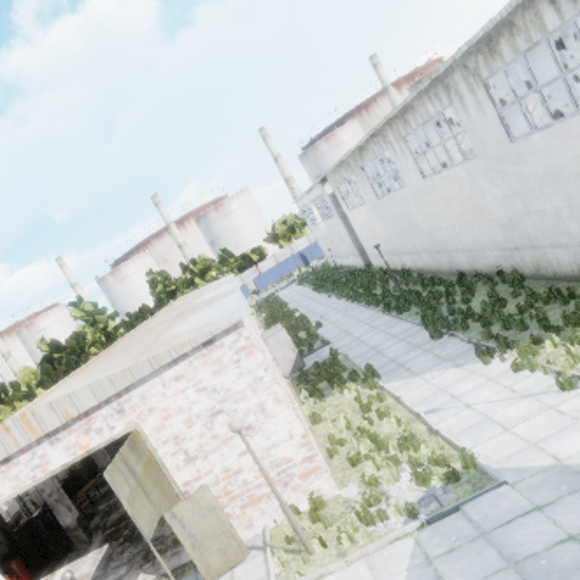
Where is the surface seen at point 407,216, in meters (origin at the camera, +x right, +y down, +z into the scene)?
(5.84, -3.54, 32.26)

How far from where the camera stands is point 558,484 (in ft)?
34.2

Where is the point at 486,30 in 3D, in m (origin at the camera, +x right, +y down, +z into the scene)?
(4.92, -6.60, 17.36)

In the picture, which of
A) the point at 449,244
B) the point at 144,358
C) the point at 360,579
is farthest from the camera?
the point at 449,244

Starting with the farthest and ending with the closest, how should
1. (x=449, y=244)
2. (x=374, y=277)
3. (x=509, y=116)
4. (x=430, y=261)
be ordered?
(x=509, y=116), (x=374, y=277), (x=430, y=261), (x=449, y=244)

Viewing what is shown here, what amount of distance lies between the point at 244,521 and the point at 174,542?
3.17 meters

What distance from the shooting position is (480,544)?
382 inches

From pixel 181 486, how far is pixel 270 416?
2887 millimetres

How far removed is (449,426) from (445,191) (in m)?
13.9

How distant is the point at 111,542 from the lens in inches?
692

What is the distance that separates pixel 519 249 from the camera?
22.7m

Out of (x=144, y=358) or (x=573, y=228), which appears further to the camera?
(x=573, y=228)

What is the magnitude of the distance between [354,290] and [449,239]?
1135cm

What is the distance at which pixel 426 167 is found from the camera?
45.3m

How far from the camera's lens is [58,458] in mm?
12899

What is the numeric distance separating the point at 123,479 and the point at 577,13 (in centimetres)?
1435

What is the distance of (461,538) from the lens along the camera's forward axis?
10.1m

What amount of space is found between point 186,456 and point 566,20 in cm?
1341

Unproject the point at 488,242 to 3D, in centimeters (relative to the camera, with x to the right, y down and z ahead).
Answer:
(762, -159, 2481)

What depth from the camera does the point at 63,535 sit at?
20481 mm

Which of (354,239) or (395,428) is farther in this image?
(354,239)

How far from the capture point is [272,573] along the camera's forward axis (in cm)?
1130

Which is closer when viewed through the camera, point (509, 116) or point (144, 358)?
point (144, 358)
